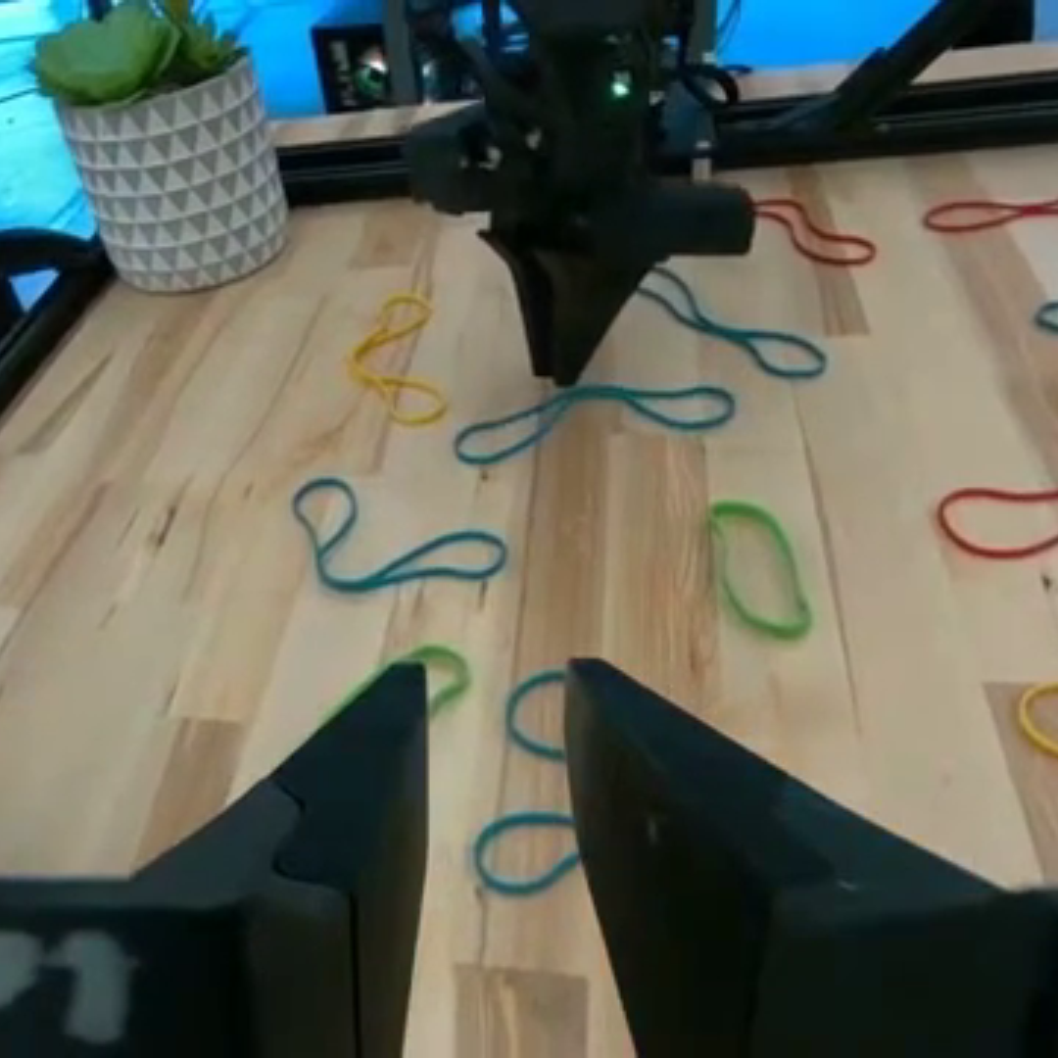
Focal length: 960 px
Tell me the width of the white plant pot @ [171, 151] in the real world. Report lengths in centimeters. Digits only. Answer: 12.4
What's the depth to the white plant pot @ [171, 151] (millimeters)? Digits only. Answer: 591
